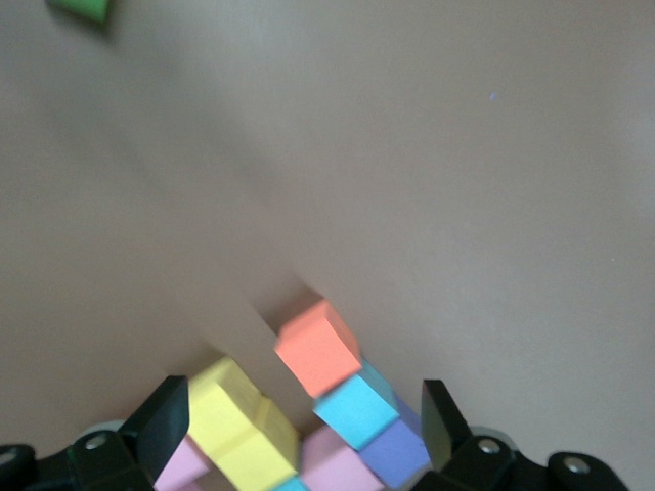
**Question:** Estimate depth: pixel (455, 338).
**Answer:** 17.3 inches

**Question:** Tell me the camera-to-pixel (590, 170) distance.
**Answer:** 16.1 inches

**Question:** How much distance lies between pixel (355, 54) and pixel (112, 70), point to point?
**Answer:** 9.5 inches

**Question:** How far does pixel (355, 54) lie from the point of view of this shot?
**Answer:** 15.3 inches

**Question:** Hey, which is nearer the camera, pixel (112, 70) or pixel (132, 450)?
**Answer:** Pixel (132, 450)

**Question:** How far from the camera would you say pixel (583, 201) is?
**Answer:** 16.3 inches

